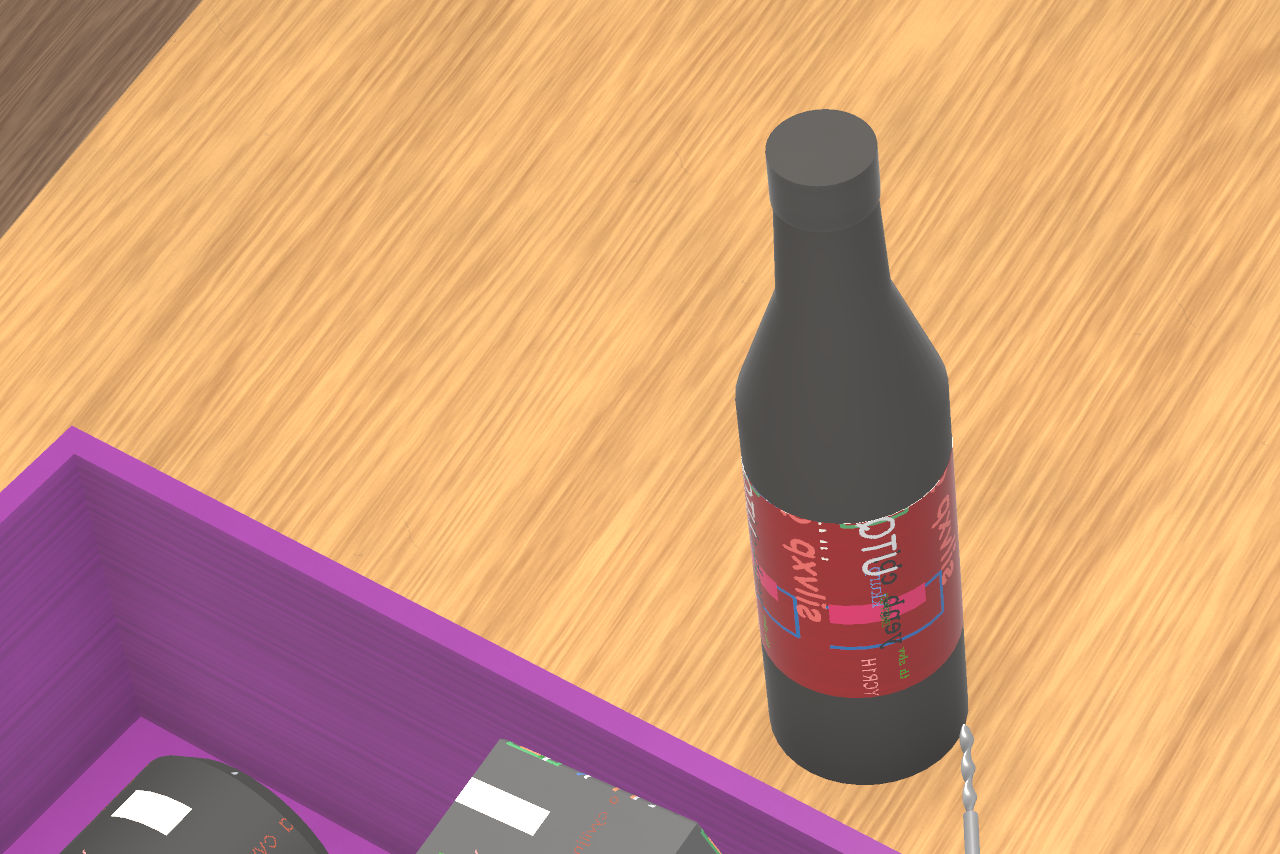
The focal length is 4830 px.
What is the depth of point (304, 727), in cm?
140.9
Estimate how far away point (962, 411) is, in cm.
153.5
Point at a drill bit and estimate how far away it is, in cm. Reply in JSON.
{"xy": [969, 794], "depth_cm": 142.3}
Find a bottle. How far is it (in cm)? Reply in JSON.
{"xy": [849, 478], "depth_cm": 133.6}
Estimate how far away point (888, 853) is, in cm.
126.2
